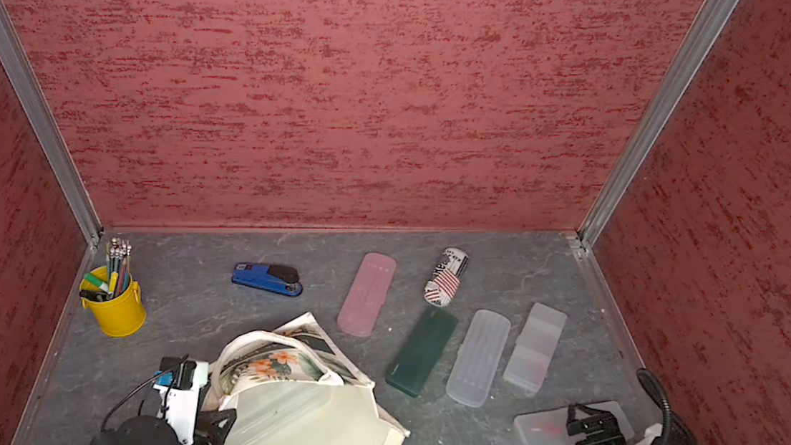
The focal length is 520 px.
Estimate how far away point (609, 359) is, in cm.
102.8
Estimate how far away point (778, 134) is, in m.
0.76
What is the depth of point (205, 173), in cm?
113.6
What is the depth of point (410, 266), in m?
1.17
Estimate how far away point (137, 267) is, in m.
1.17
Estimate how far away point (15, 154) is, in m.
0.96
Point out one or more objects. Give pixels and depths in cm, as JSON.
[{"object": "green pencil case", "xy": [424, 349], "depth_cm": 103.3}, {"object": "yellow pen cup", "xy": [109, 289], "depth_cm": 98.6}]
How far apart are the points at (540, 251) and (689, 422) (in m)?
0.45
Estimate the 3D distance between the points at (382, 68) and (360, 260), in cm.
40.6
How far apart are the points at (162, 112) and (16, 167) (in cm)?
28.8
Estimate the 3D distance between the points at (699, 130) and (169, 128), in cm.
98.4
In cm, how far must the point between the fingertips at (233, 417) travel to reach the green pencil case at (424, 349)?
48.9
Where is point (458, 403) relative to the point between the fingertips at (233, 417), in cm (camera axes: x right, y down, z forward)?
36.9, 5.1, 29.5
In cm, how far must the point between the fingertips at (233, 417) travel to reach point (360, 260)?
57.9
